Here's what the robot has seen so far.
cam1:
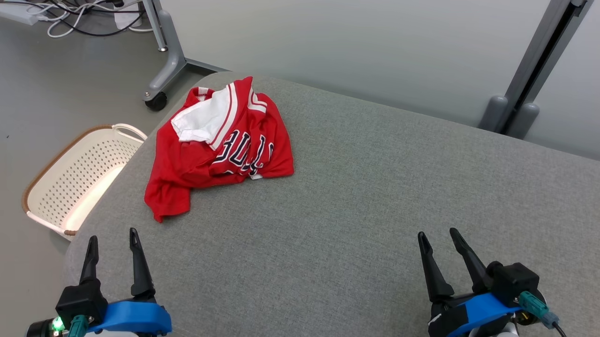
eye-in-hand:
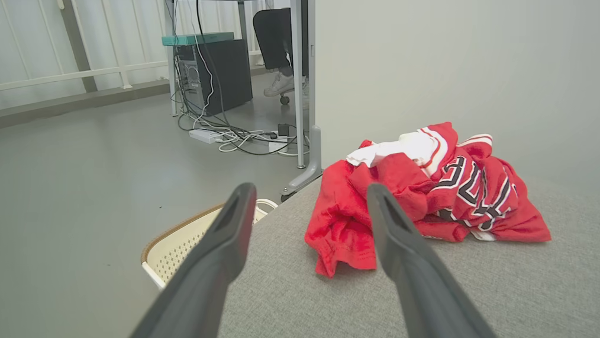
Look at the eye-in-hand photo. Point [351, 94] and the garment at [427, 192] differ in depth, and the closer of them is the garment at [427, 192].
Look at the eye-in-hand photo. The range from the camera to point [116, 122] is 81.8 in.
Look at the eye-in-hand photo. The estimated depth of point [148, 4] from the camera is 95.0 in.
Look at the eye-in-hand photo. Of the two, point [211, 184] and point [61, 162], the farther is point [61, 162].
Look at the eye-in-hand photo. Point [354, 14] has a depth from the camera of 31.4 in.
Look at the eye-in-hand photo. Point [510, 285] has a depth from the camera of 9.1 in.
